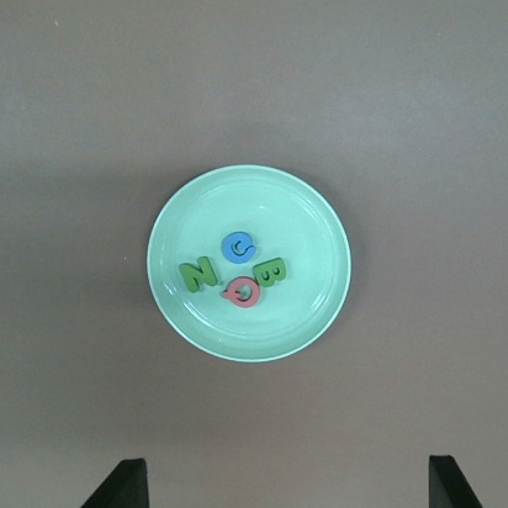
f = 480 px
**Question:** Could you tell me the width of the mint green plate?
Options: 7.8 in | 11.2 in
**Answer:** 7.8 in

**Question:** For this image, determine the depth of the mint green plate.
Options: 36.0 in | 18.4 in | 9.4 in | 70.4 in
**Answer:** 18.4 in

